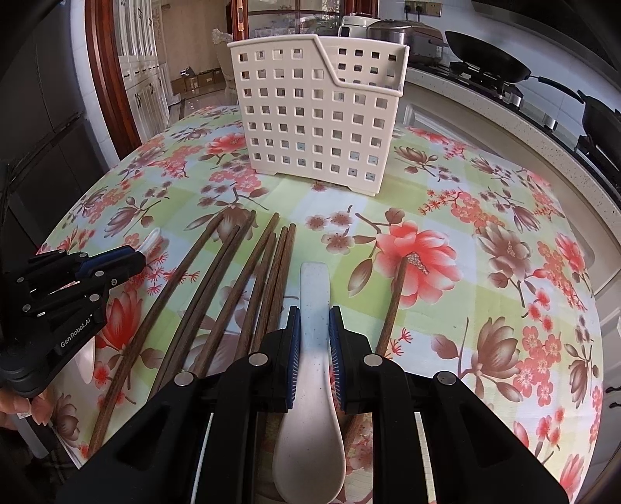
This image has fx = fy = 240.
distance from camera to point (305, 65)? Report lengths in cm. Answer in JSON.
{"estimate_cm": 14.2}
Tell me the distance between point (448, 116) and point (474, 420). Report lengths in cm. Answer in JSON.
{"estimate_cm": 62.3}
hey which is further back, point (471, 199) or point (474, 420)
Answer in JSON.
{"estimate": "point (471, 199)"}
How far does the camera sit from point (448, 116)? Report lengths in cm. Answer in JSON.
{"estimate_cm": 44.1}
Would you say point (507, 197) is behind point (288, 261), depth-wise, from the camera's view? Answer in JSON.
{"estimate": true}
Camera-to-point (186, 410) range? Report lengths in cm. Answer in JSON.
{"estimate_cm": 5.2}
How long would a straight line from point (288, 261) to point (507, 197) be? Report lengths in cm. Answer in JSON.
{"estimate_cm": 31.0}
